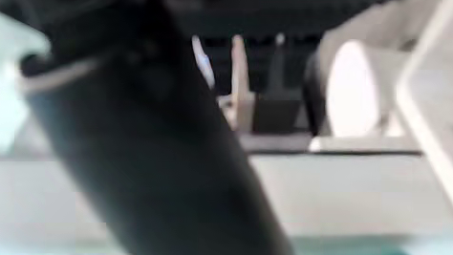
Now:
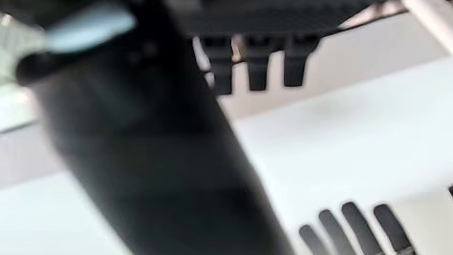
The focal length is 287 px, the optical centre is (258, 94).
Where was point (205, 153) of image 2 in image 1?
on the gripper
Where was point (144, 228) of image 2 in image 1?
on the gripper
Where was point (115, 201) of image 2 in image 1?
on the gripper
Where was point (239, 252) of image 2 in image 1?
on the gripper
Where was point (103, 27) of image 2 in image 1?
moved
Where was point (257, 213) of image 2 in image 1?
on the gripper
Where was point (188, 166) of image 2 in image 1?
on the gripper
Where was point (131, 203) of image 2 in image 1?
on the gripper
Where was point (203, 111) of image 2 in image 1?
on the gripper
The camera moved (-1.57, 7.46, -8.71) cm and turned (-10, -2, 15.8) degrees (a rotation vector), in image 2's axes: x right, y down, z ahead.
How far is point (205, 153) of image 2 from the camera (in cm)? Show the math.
In image 1: it moves with the camera, so can't triangulate
Estimated depth ≈ 6.5 cm
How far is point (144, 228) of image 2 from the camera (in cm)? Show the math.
In image 1: it moves with the camera, so can't triangulate
Estimated depth ≈ 6.4 cm
